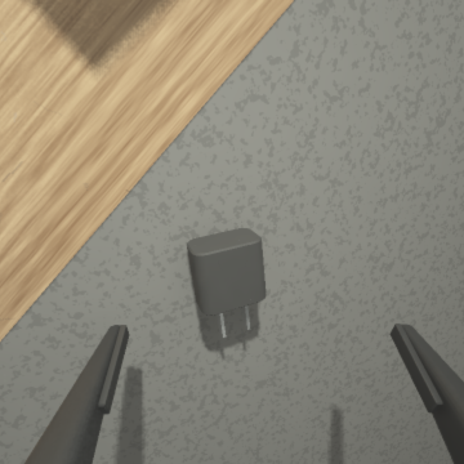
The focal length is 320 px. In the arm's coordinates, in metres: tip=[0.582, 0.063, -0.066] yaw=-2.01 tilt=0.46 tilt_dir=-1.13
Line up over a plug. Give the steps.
Plug: pixel (227, 272)
Where the gripper would land: (243, 306)
Error right in the image ≈ -0.007 m
Error up in the image ≈ 0.018 m
Image right, in the arm's axes = (cos(yaw), sin(yaw)) = (cos(-2.01), sin(-2.01)) = (-0.425, -0.905)
Image up, in the arm's axes = (-sin(yaw), cos(yaw)) = (0.905, -0.425)
Move = error right × image right + error up × image up = -0.007 × (-0.425, -0.905) + 0.018 × (0.905, -0.425) = (0.019, -0.001) m
New position = tip + move = (0.582, 0.063) + (0.019, -0.001) = (0.601, 0.062) m
Distance to move = √(0.019² + (-0.001)²) = 0.019 m
Lined up before moving (within 0.02 m)? 0.019 < 0.02, so yes
